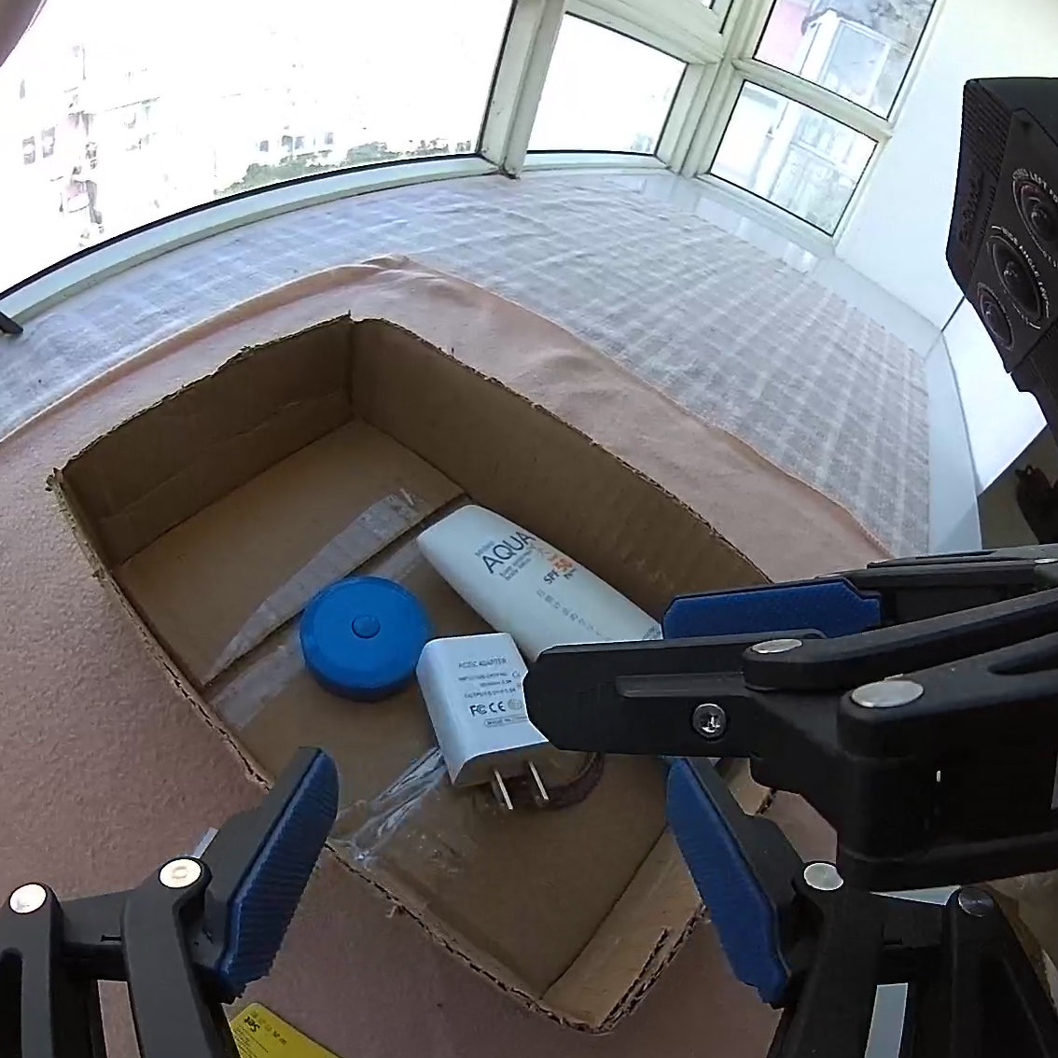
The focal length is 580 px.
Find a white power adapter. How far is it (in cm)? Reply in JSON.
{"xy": [478, 705], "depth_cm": 18.2}
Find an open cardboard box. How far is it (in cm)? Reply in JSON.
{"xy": [146, 491], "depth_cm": 20.7}
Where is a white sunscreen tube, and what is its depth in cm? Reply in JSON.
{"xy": [520, 575], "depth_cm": 21.5}
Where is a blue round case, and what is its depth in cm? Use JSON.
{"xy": [366, 635], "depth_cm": 20.6}
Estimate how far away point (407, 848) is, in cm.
17.8
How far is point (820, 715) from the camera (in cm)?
6.0
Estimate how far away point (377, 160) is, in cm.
55.5
